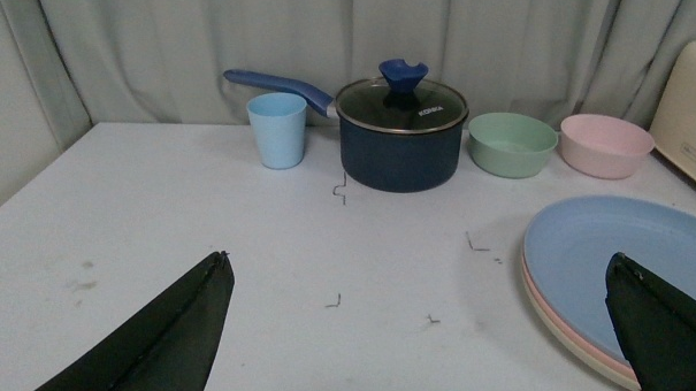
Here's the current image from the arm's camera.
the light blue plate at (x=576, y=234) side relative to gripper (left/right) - Right
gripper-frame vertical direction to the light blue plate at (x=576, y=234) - Down
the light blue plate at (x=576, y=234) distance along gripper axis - 12 in
